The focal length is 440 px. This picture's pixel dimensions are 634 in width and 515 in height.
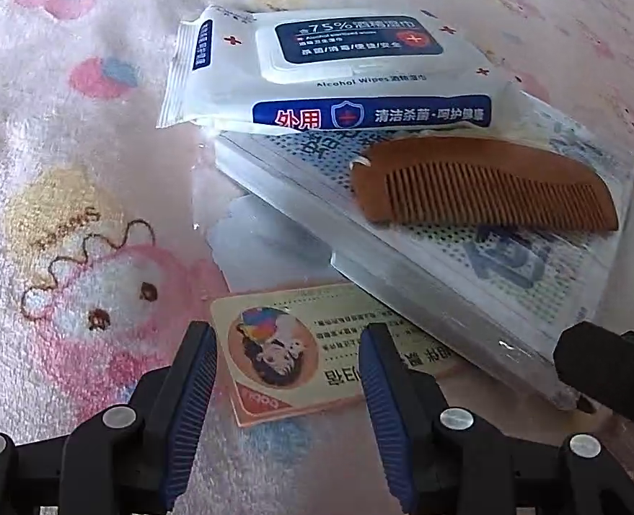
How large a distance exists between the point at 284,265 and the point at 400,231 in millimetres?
45

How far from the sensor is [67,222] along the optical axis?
130 mm

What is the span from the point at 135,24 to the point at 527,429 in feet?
0.850

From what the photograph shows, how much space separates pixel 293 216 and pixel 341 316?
0.132ft

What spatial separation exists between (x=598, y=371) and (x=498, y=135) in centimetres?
12.0

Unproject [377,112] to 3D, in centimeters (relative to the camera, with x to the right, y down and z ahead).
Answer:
(2.5, -5.7, 16.8)

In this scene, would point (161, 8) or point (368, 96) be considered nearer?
point (368, 96)

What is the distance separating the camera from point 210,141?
17.0 cm

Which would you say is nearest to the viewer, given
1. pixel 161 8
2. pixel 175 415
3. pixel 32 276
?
pixel 175 415

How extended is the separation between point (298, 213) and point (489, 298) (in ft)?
0.244

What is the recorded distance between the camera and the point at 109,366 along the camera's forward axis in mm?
115

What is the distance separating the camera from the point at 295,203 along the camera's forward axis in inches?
6.29

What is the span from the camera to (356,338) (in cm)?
15.5

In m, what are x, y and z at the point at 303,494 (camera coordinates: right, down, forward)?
(-0.003, 0.071, 0.119)

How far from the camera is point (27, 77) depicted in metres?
0.151

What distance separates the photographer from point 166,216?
15.2 centimetres

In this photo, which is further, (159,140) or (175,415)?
(159,140)

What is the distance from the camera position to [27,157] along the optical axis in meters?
0.134

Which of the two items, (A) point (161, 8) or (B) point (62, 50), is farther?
(A) point (161, 8)

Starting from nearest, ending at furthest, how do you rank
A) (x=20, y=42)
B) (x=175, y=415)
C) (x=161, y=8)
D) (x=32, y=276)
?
(x=175, y=415)
(x=32, y=276)
(x=20, y=42)
(x=161, y=8)

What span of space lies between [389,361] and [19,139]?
0.150m

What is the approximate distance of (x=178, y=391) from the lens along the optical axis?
0.293 feet

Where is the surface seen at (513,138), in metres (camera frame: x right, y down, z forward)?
(0.093, -0.054, 0.188)
